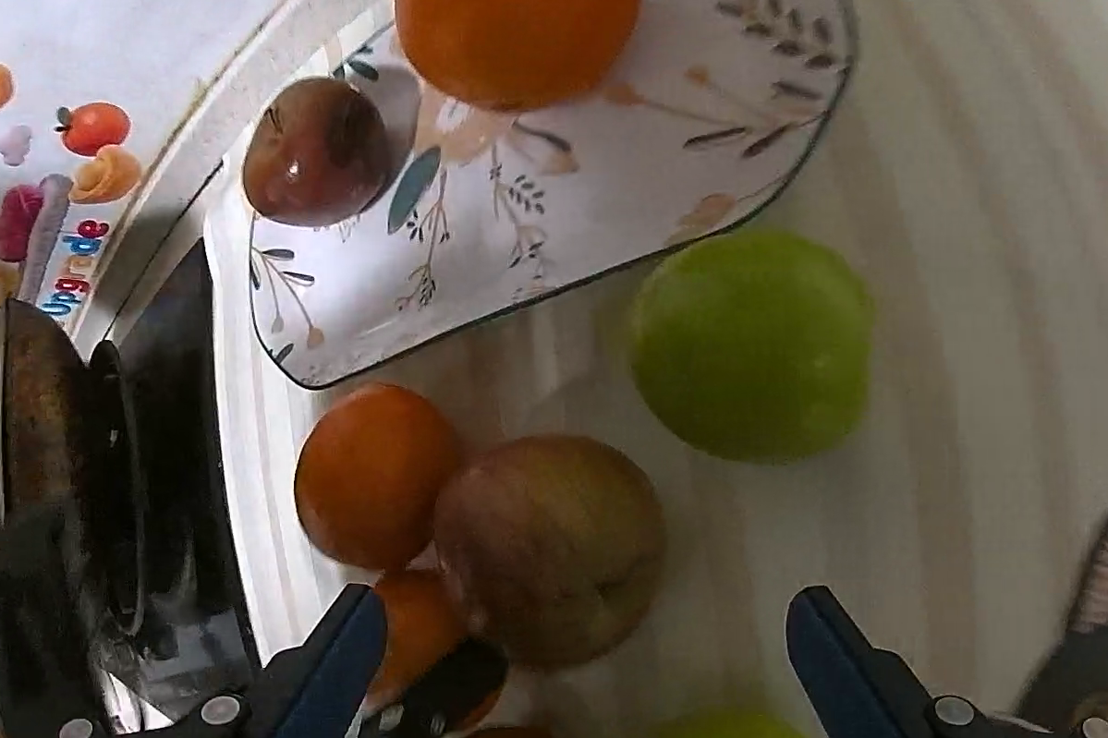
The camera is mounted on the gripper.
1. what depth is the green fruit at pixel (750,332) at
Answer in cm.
Roughly 11.3 centimeters
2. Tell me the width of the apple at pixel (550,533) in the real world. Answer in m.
Roughly 0.060 meters
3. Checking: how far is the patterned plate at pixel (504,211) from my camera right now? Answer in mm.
Roughly 193 millimeters
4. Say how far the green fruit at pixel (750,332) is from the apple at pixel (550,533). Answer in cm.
Roughly 6.6 centimeters
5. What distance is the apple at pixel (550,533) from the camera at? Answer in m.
Roughly 0.136 meters
